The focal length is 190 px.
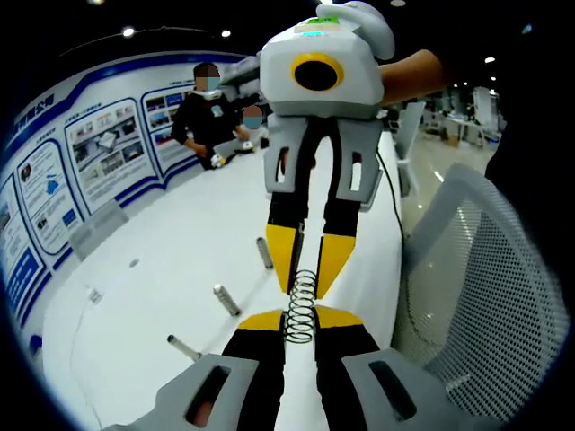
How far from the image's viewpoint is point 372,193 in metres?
0.111

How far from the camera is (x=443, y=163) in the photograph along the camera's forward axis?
7.481ft

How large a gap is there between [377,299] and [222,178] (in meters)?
0.889

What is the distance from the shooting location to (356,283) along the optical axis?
0.243m

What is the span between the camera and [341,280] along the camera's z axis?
0.835 ft

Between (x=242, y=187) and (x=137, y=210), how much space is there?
180.4 centimetres

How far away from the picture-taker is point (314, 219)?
0.403 meters

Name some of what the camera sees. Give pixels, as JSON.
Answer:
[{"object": "spring", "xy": [301, 310]}]

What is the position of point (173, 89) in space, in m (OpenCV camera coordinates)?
(-1.531, -1.683, 1.648)

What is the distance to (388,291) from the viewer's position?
218mm

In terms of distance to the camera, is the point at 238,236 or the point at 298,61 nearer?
the point at 298,61

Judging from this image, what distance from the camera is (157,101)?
1.514 meters

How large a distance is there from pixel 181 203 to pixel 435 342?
2.925ft

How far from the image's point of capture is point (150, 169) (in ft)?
5.535

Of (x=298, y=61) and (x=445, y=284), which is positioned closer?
(x=298, y=61)

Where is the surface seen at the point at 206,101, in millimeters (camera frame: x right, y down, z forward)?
(-657, -903, 1125)

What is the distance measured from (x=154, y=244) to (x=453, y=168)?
70.3cm

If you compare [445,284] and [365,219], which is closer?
[445,284]
